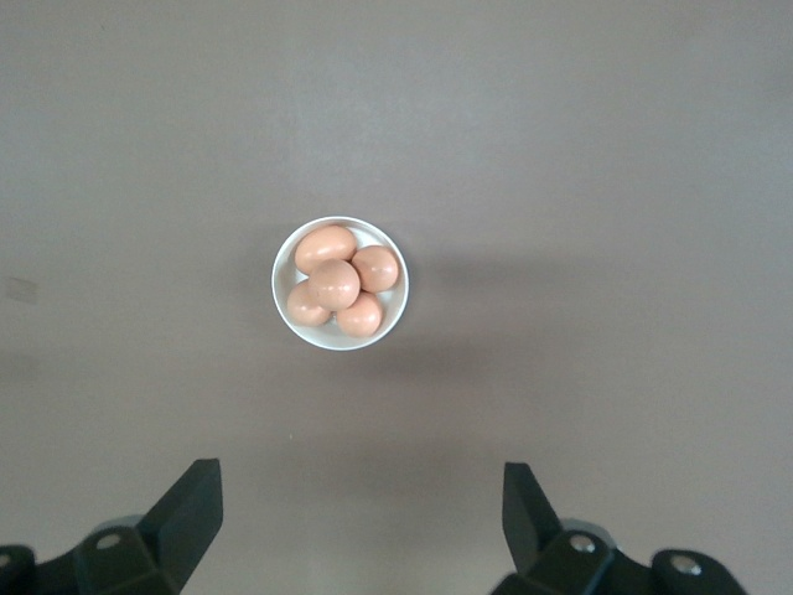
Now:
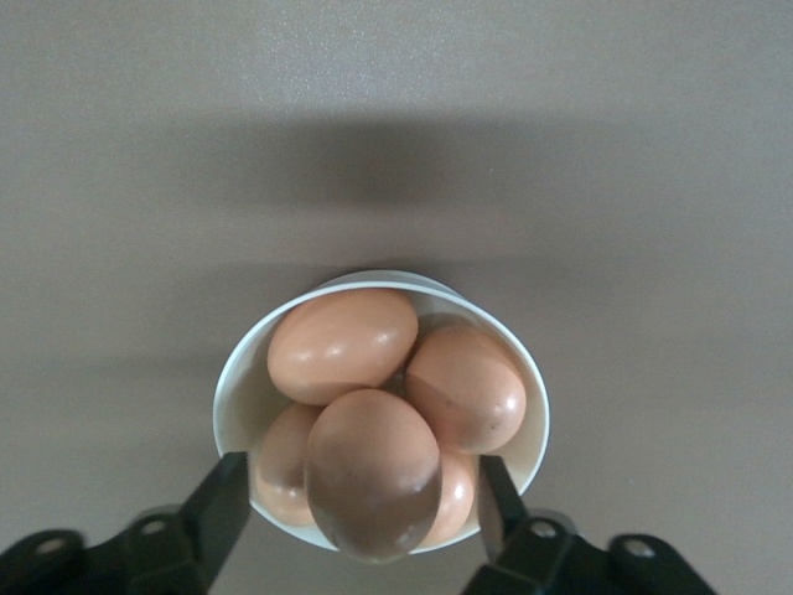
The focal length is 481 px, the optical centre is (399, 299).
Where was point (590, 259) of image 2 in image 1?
[435, 221]
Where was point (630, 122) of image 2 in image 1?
[444, 163]
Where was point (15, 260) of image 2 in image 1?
[189, 220]
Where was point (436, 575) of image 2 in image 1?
[376, 401]
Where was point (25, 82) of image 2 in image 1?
[208, 148]
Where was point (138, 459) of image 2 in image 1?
[227, 323]
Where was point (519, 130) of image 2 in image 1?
[399, 166]
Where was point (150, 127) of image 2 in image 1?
[253, 165]
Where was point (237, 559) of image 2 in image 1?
[270, 388]
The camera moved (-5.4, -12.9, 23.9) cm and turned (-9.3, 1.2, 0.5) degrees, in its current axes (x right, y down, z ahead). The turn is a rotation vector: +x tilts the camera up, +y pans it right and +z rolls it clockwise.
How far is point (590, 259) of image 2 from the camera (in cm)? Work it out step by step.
In image 1: (435, 221)
Lens distortion: small
Corrected for the turn = (435, 221) rotated by (9.3, -1.2, -0.5) degrees = (425, 138)
Parallax in x = 425 - 590 = -165 px
Pixels from centre = 425 - 399 = 26 px
Depth = (focal length * move right - pixels from centre * move ahead) / parallax = (481 * (-5.4) - 26 * 23.9) / (-165) = (-2597.4 - 621.4) / (-165) = -3218.8 / (-165) = 19.5 cm
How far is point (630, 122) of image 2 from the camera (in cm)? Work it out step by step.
In image 1: (444, 163)
Lens distortion: small
Corrected for the turn = (444, 163) rotated by (9.3, -1.2, -0.5) degrees = (435, 74)
Parallax in x = 435 - 630 = -195 px
Pixels from centre = 435 - 399 = 36 px
Depth = (focal length * move right - pixels from centre * move ahead) / parallax = (481 * (-5.4) - 36 * 23.9) / (-195) = (-2597.4 - 860.4) / (-195) = -3457.8 / (-195) = 17.7 cm
